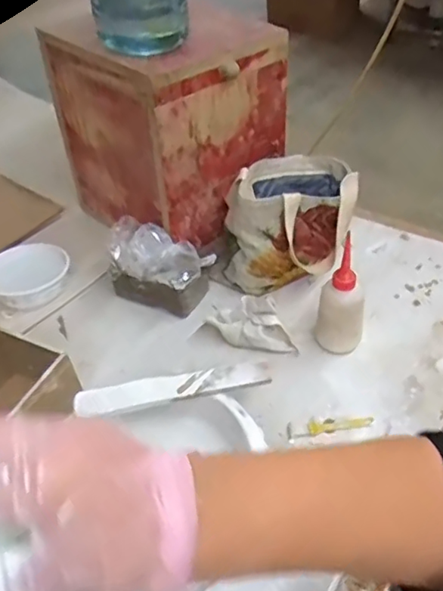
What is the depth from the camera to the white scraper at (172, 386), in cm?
59.8
